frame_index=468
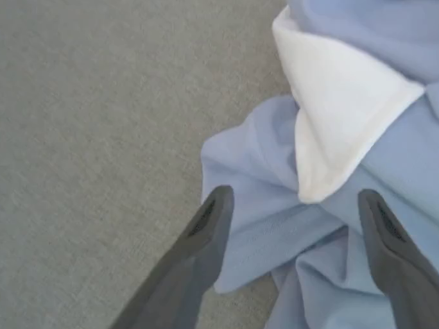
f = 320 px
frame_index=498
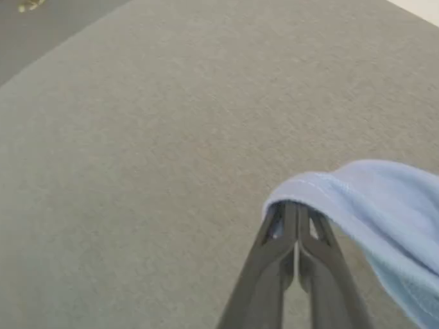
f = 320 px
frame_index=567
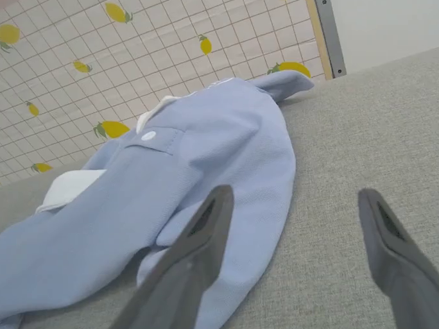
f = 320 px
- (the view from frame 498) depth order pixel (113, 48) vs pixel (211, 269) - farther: pixel (113, 48)
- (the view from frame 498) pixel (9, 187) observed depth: 359 millimetres
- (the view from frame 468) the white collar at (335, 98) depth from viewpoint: 117 millimetres
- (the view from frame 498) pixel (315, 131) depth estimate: 260 millimetres
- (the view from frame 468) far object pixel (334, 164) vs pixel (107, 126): pixel (107, 126)
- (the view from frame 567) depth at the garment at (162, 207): 222 millimetres
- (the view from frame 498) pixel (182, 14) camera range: 403 millimetres
